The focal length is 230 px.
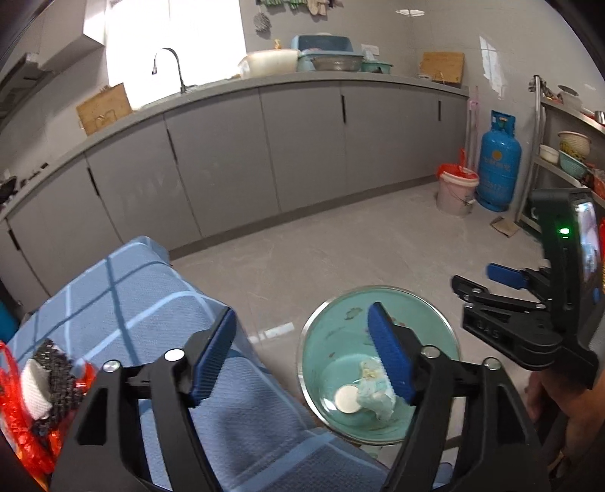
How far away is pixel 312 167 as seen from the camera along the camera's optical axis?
1.13 m

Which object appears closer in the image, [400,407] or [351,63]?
[400,407]

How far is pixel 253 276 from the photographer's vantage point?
97.9 cm

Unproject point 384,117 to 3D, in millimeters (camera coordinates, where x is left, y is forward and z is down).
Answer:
(-476, 1104, -733)

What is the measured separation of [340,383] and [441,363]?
16.77 inches

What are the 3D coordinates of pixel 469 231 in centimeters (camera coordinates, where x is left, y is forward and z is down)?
(-93.2, 103.6, -9.5)

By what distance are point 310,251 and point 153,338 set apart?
90.3 centimetres

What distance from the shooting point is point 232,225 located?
114.4 cm

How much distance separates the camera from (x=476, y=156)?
134.0 centimetres

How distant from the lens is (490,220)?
1084mm

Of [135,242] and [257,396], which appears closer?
[257,396]

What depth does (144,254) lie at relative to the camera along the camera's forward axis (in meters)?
0.32

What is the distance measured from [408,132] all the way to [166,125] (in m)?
1.33

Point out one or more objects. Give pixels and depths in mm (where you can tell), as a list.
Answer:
- white round lid [347, 399]: 342 mm
- red bag [15, 409]
- blue gas cylinder [497, 163]
- bucket [456, 189]: 1051 mm
- teal bin [329, 333]: 350 mm

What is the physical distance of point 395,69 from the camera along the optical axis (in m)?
1.44

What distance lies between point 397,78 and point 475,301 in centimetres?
135.8

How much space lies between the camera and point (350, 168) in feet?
3.98

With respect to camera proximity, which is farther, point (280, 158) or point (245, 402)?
point (280, 158)
